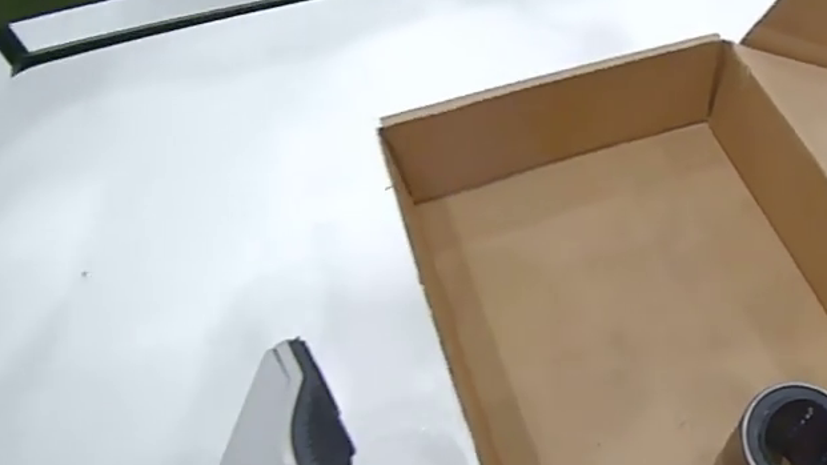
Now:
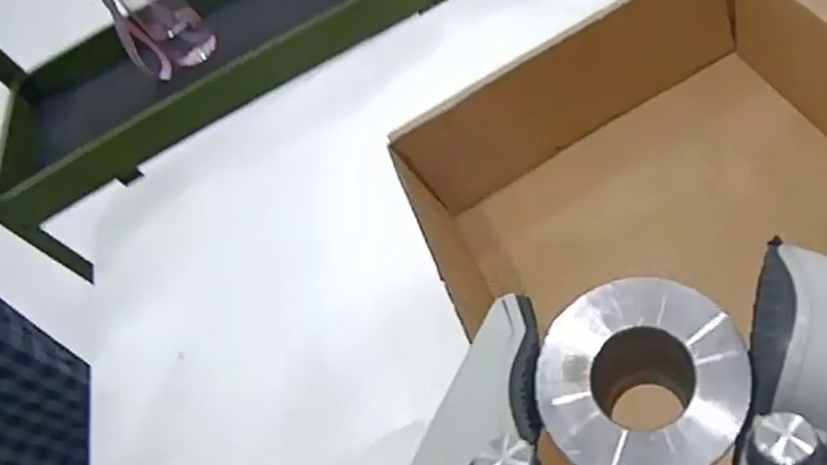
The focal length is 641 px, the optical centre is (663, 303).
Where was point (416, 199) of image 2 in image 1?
[395, 183]
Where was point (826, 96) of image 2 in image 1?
[780, 193]
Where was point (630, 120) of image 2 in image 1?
[601, 157]
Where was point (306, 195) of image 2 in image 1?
[251, 136]
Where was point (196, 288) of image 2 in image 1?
[107, 204]
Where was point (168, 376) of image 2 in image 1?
[63, 293]
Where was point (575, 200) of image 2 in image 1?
[537, 220]
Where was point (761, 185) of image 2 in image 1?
[707, 252]
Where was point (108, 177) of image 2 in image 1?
out of view
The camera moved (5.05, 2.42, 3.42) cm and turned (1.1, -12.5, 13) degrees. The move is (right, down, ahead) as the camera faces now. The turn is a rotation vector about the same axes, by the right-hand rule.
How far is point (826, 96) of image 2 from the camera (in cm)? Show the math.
Match in image 1: (780, 193)
Lens distortion: small
With the camera's turn undone = (780, 193) rotated by (-1.1, 12.5, -13) degrees = (902, 158)
Disparity in x = 902 − 826 = 76 px
Pixels from centre = 902 − 663 = 239 px
Depth = (focal length × move right − pixels from centre × move ahead) / disparity = (641 × 5.05 − 239 × 3.42) / 76 = (3237.05 − 817.38) / 76 = 2419.67 / 76 = 31.8 cm
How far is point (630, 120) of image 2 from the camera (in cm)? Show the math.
Match in image 1: (601, 157)
Lens distortion: small
With the camera's turn undone = (601, 157) rotated by (-1.1, 12.5, -13) degrees = (710, 172)
Disparity in x = 710 − 630 = 80 px
Pixels from centre = 710 − 663 = 47 px
Depth = (focal length × move right − pixels from centre × move ahead) / disparity = (641 × 5.05 − 47 × 3.42) / 80 = (3237.05 − 160.74) / 80 = 3076.31 / 80 = 38.5 cm
